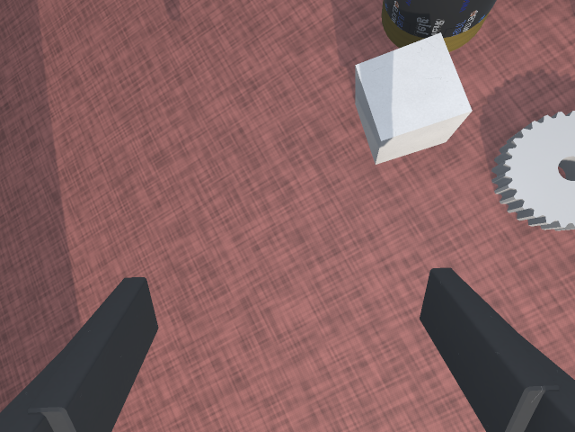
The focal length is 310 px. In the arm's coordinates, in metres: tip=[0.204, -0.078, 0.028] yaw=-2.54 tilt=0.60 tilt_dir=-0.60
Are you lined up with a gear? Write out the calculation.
Gear: pixel (538, 173)
Spot straight below the gripper: (319, 277)
Gap right in the picture ≈ 0.107 m
Gap up in the picture ≈ 0.049 m
Picture right, in the arm's axes = (cos(yaw), sin(yaw)) = (cos(-2.54), sin(-2.54)) = (-0.824, -0.566)
Picture up, in the arm's axes = (-sin(yaw), cos(yaw)) = (0.566, -0.824)
Move = gap right × picture right + gap up × picture up = 0.107 × (-0.824, -0.566) + 0.049 × (0.566, -0.824) = (-0.060, -0.101) m
Goal = tip + move = (0.204, -0.078) + (-0.060, -0.101) = (0.144, -0.179) m
Length of the move = √((-0.060)² + (-0.101)²) = 0.117 m
Lined up (within 0.02 m)? 0.117 ≥ 0.02, so no
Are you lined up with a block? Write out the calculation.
Block: pixel (410, 99)
Spot straight below the gripper: (319, 277)
Gap right in the picture ≈ 0.048 m
Gap up in the picture ≈ 0.081 m
Picture right, in the arm's axes = (cos(yaw), sin(yaw)) = (cos(-2.54), sin(-2.54)) = (-0.824, -0.566)
Picture up, in the arm's axes = (-sin(yaw), cos(yaw)) = (0.566, -0.824)
Move = gap right × picture right + gap up × picture up = 0.048 × (-0.824, -0.566) + 0.081 × (0.566, -0.824) = (0.006, -0.094) m
Goal = tip + move = (0.204, -0.078) + (0.006, -0.094) = (0.210, -0.172) m
Length of the move = √(0.006² + (-0.094)²) = 0.094 m
Lined up (within 0.02 m)? 0.094 ≥ 0.02, so no
